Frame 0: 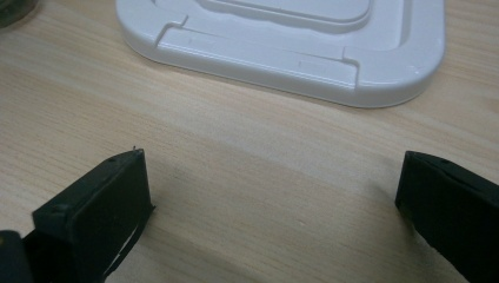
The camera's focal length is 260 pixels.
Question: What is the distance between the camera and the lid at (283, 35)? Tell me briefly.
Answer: Looks like 13.0 cm.

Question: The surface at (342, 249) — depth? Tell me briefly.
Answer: Approximately 8.9 cm.

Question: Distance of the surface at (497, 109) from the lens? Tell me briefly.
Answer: Maybe 11.6 cm.

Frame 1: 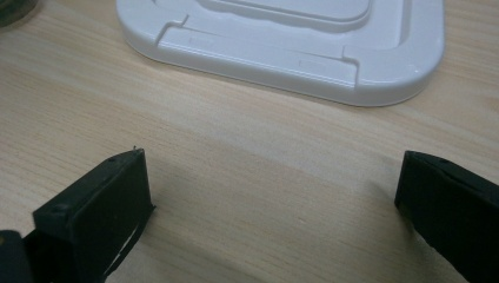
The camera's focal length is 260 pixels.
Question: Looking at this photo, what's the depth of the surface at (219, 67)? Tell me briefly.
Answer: Around 12.1 cm.

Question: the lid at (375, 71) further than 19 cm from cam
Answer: no

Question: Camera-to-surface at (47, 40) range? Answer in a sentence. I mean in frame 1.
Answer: That's 13.8 cm.

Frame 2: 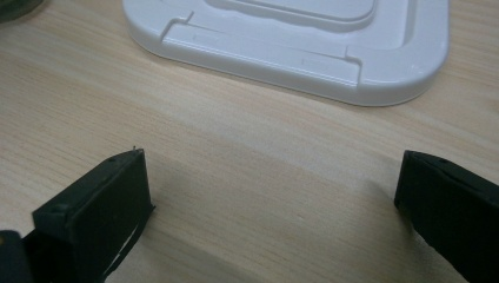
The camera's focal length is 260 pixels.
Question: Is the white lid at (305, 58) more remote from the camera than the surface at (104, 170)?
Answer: yes

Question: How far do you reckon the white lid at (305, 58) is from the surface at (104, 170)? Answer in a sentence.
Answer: My estimate is 9.3 cm.

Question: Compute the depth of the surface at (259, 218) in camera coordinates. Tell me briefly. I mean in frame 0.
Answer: Approximately 9.4 cm.

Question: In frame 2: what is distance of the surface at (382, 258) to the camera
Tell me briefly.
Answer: Somewhere near 8.8 cm.

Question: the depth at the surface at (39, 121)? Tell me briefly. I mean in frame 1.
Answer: Somewhere near 11.4 cm.

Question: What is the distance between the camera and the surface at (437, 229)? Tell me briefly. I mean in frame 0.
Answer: 7.0 cm or so.

